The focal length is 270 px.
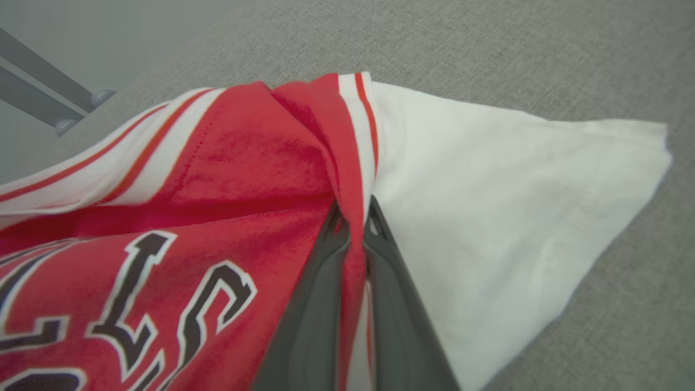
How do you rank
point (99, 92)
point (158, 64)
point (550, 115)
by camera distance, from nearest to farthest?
1. point (550, 115)
2. point (158, 64)
3. point (99, 92)

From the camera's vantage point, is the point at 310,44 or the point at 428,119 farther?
the point at 310,44

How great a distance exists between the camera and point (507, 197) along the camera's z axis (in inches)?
4.29

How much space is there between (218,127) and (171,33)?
0.469 metres

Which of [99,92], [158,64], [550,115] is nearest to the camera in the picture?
[550,115]

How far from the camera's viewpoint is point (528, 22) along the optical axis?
0.148 metres

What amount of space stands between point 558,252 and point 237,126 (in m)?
0.133

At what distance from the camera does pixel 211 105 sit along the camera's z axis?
10.2cm

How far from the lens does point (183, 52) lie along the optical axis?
20.6 cm

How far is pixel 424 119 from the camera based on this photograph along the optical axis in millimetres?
129

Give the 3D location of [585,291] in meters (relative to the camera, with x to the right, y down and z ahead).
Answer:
(0.088, 0.039, 0.093)

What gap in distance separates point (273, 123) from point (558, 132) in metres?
0.124

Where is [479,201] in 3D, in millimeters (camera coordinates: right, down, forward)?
(56, 6, 110)

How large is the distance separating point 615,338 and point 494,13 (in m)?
0.171

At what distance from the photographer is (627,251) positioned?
9.6 cm

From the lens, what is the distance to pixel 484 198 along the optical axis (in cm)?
11.0

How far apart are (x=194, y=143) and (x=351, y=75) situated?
86 millimetres

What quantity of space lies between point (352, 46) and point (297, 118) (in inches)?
3.09

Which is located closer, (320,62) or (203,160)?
(203,160)

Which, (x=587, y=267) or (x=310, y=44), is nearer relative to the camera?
(x=587, y=267)

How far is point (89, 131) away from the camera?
185mm

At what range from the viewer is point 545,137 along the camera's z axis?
0.115 meters

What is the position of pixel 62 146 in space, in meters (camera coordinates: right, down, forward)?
(-0.216, -0.030, 0.190)
